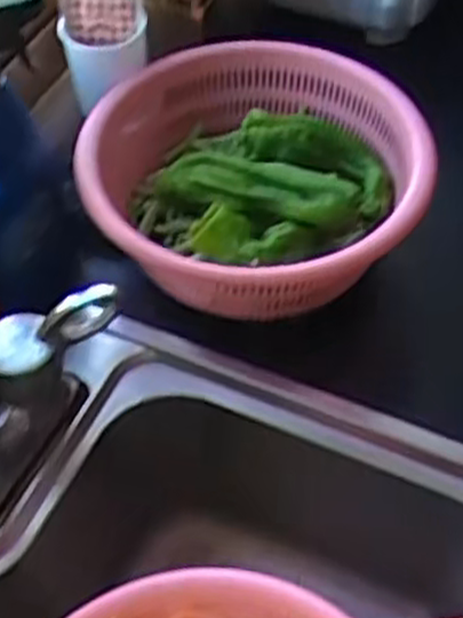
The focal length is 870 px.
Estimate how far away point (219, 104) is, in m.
0.604
